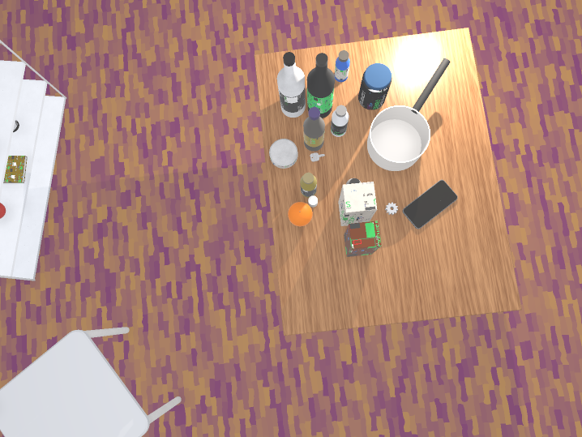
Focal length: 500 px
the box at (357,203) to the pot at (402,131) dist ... 0.37 meters.
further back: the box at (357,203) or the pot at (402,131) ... The pot.
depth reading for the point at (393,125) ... 1.52 meters.
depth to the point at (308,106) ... 1.50 meters.
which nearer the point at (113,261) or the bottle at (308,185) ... The bottle at (308,185).
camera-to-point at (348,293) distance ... 1.44 meters.
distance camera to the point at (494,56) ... 2.35 meters.
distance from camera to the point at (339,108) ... 1.38 meters.
